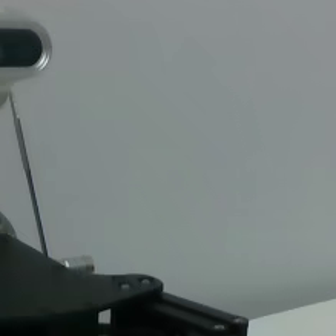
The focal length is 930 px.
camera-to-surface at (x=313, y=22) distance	818 mm
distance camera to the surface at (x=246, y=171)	836 mm
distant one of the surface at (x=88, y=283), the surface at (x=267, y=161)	the surface at (x=267, y=161)
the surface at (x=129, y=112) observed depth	808 mm
